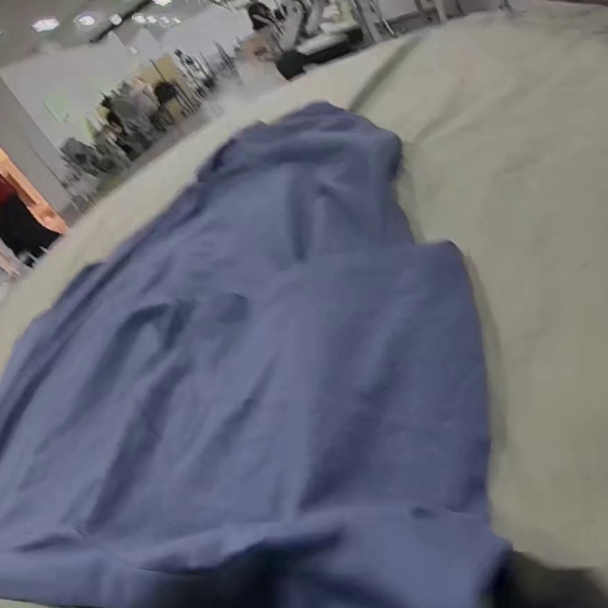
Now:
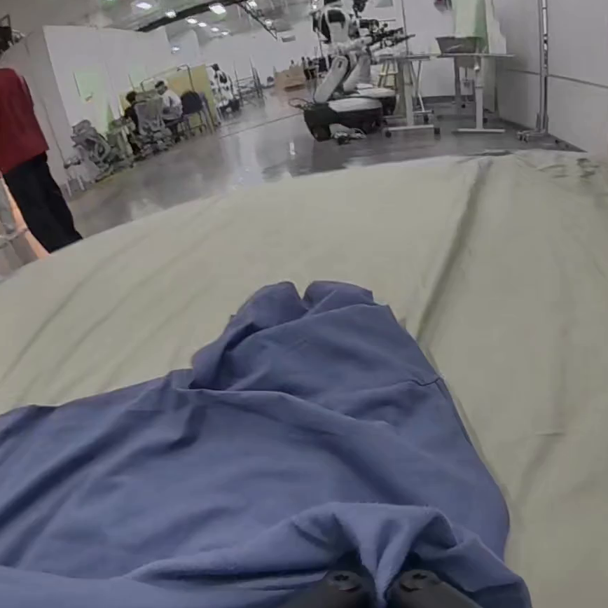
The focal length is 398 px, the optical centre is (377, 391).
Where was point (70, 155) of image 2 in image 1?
[65, 174]
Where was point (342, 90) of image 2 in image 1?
[305, 34]
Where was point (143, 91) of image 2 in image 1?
[116, 95]
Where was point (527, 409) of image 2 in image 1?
[428, 113]
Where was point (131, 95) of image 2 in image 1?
[106, 101]
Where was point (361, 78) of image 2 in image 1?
[322, 18]
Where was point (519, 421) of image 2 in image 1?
[421, 118]
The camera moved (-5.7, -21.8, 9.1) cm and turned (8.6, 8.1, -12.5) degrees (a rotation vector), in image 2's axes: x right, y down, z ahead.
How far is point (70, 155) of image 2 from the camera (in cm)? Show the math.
Same point in image 1: (65, 174)
Lens distortion: too large to triangulate
Depth by eye ≈ 416.3 cm
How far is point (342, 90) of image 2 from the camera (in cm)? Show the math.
Same point in image 1: (305, 34)
Lens distortion: too large to triangulate
Depth by eye ≈ 318.2 cm
